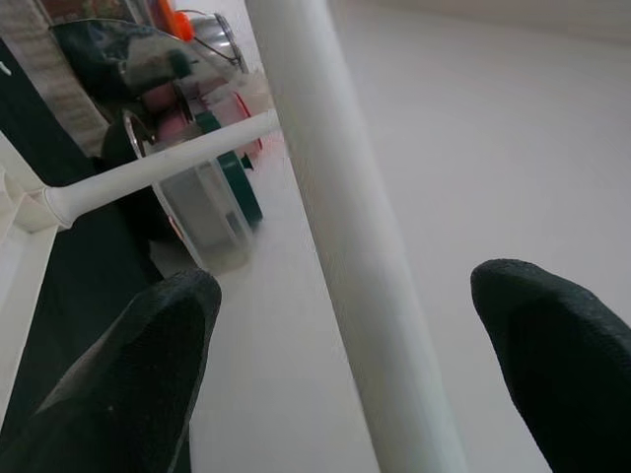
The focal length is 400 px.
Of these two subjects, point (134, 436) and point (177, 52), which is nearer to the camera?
point (134, 436)

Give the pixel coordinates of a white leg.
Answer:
(345, 256)

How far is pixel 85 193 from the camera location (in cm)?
46.4

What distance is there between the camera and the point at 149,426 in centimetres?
6.5

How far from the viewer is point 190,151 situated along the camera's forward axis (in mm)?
523

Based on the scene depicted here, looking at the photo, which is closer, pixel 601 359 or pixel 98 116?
pixel 601 359

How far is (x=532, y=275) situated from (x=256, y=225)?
100.0 cm

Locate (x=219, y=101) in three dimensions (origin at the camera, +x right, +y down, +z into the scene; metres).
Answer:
(-0.287, -0.396, 1.168)

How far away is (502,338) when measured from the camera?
8.7 cm

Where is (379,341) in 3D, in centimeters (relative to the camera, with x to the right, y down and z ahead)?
(1.5, 2.6, 10.1)

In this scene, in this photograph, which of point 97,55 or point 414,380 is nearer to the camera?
point 414,380

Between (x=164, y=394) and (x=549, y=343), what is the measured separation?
71mm

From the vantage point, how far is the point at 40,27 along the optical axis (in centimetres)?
88.6

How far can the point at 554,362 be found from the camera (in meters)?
0.072

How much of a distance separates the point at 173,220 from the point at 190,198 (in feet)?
0.198

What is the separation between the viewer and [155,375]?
0.069 m

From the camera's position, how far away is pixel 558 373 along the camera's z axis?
0.236ft

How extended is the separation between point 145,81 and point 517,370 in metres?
1.171
